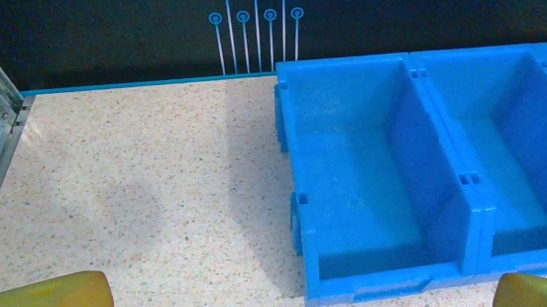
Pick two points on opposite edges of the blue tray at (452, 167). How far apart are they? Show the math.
Real size ≈ 25.1 cm
Edges: (441, 50), (459, 284)
Apparent size = √((459 − 441)² + (284 − 50)²) = 235 px
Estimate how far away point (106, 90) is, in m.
0.549
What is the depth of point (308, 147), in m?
0.488
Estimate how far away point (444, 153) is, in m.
0.352
